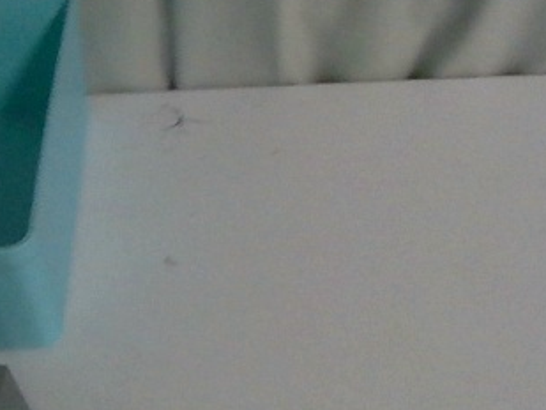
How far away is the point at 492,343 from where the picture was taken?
43.2 centimetres

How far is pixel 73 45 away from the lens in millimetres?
482

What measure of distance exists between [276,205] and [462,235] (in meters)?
0.126

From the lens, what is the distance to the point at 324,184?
20.26 inches

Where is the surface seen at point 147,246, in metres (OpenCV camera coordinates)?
(-0.085, 0.028, 0.469)

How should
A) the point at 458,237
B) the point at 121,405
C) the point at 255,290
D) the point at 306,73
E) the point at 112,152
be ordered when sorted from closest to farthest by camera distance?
the point at 121,405, the point at 255,290, the point at 458,237, the point at 112,152, the point at 306,73

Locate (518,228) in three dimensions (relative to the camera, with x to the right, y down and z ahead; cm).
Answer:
(16.4, 1.7, 49.4)

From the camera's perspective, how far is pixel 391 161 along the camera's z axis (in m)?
0.533

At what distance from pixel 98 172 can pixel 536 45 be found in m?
0.356

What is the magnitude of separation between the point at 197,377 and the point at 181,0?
27.0 centimetres

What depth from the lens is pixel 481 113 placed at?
1.879ft

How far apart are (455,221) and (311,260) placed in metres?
0.105

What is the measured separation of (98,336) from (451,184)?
270mm

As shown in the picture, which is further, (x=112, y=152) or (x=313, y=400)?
(x=112, y=152)

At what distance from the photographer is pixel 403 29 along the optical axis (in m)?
0.566

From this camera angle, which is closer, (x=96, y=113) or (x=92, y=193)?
(x=92, y=193)

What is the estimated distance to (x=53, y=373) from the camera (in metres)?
0.400

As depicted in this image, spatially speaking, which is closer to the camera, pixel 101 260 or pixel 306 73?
pixel 101 260

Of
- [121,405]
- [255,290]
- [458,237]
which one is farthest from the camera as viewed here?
[458,237]

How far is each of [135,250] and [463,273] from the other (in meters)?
0.214

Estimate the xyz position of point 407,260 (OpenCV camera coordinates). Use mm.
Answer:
(86, 37, 472)

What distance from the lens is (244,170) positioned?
0.521m

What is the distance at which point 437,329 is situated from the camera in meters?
0.437
